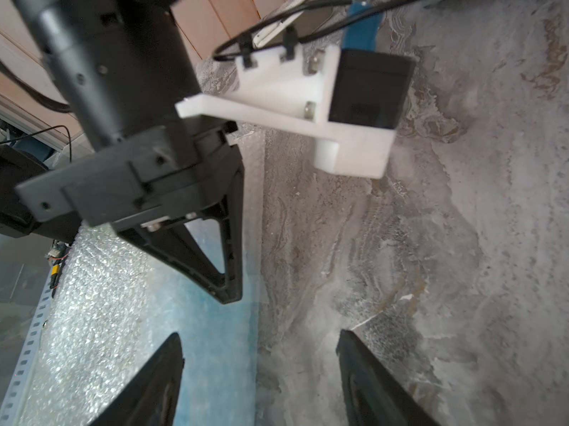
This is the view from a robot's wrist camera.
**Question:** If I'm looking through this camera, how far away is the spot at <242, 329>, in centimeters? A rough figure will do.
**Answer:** about 19 centimeters

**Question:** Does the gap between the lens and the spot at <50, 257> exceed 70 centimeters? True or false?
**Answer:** false

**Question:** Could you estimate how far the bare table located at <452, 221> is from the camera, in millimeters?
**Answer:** about 166 millimeters

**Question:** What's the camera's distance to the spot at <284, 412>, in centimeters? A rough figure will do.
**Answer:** about 16 centimeters

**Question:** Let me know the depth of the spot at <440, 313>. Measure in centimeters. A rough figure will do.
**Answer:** about 15 centimeters

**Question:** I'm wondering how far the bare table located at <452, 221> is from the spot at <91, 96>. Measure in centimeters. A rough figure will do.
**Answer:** about 20 centimeters

